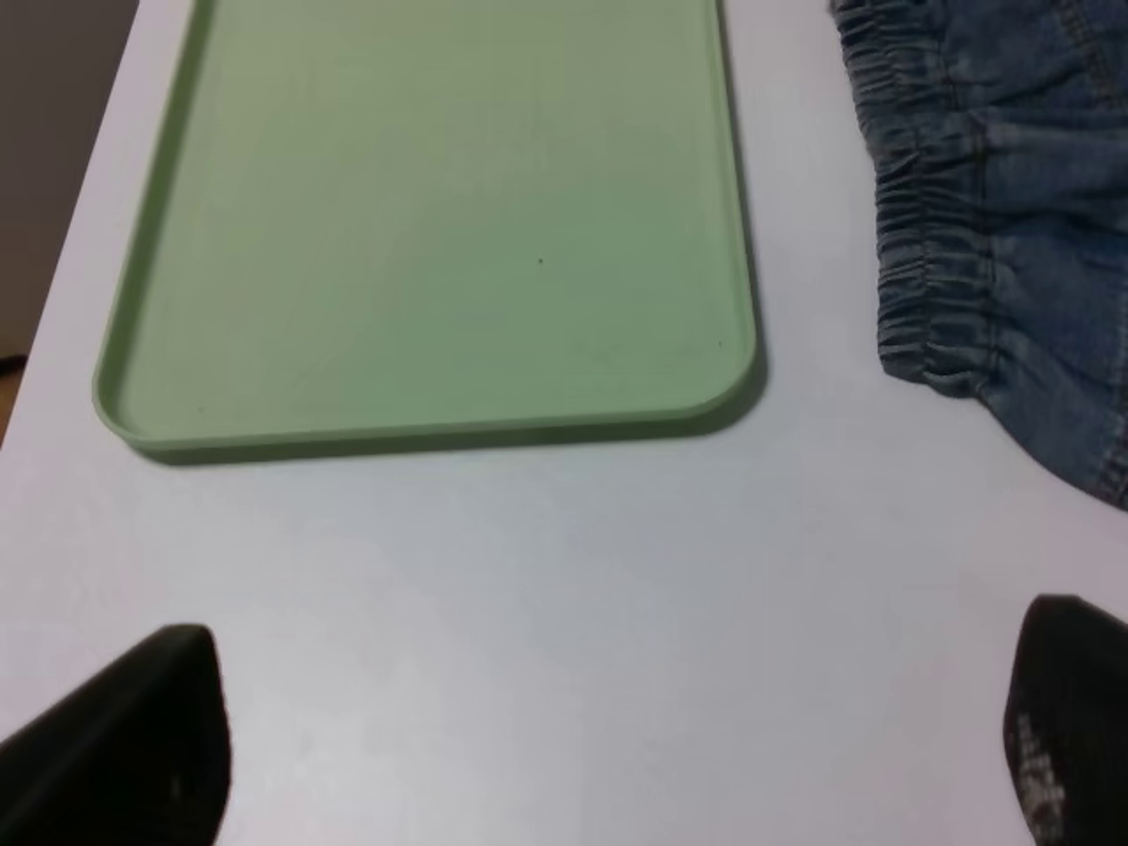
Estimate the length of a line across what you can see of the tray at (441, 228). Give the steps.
Physical span ≈ 25.4 cm
Edge pixels: (136, 231), (746, 231)
Span in pixels = 746 - 136 = 610 px
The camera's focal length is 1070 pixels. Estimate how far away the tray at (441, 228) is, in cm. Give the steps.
Distance from the camera = focal length · physical span / span in pixels = 1070 · 25.4 / 610 = 44.6 cm
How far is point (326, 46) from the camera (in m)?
0.51
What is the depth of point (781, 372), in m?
0.39
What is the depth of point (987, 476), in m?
0.36
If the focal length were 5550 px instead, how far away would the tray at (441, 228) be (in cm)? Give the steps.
Distance from the camera = focal length · physical span / span in pixels = 5550 · 25.4 / 610 = 231.1 cm
